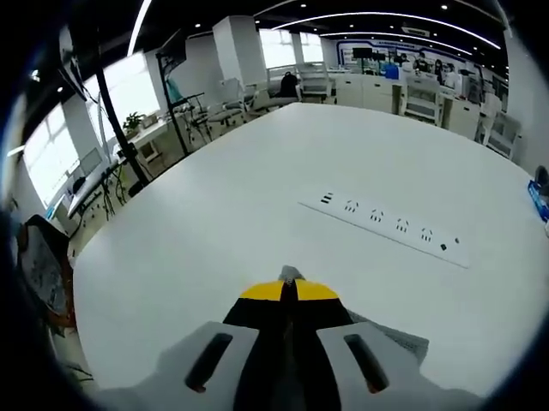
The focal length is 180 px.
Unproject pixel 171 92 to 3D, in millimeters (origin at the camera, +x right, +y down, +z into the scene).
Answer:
(-1003, -967, 1168)

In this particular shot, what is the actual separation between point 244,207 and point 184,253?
12.7cm

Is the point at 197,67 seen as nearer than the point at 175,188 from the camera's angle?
No

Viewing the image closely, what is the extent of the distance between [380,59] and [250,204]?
19.620ft

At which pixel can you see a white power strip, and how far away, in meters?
(390,228), 0.223 meters

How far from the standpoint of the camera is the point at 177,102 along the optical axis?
4.057 feet

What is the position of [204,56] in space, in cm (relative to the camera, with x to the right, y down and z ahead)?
(-197.5, -360.1, 311.5)

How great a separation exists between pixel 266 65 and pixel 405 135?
5.137 metres

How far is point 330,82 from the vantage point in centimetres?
207.7

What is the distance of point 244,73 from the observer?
10.445ft

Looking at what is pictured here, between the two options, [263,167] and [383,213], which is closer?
[383,213]

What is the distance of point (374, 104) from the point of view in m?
1.881

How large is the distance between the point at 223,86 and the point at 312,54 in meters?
4.460

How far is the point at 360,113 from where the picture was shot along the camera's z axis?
60.6 centimetres

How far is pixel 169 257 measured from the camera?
243 mm

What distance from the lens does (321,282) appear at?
0.189m

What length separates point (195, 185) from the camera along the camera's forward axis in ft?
1.281

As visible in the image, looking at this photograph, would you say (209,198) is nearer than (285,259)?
No
